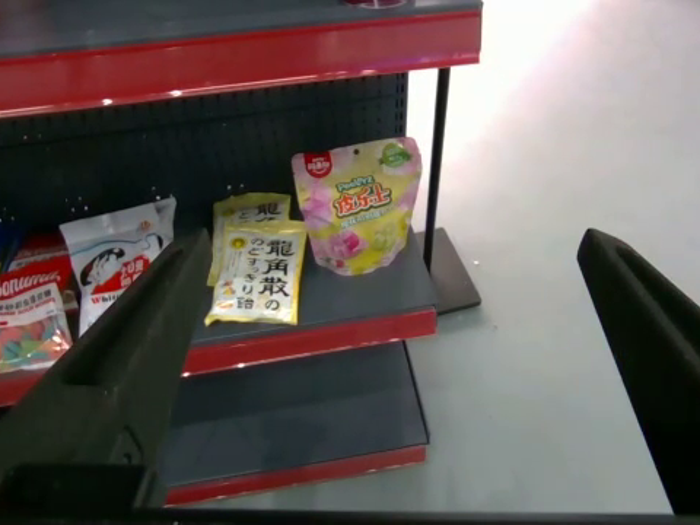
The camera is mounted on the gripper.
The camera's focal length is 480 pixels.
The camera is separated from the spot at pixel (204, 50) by 36.2 centimetres.
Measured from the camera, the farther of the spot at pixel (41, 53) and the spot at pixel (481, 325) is the spot at pixel (481, 325).
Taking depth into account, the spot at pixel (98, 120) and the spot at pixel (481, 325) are 97.2 centimetres apart.
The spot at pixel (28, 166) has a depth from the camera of 76.6 centimetres.
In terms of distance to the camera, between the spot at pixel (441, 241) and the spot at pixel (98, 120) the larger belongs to the spot at pixel (441, 241).
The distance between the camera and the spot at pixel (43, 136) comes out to 73.3 centimetres.
